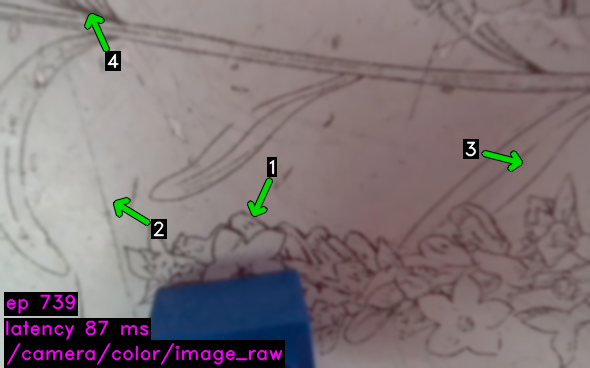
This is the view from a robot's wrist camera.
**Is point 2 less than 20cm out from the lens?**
Yes.

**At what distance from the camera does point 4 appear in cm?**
9.2cm.

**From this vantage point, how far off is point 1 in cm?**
10.8cm.

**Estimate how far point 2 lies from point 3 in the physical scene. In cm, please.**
8.3cm.

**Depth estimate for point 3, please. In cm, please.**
11.1cm.

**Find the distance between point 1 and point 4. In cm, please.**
4.8cm.

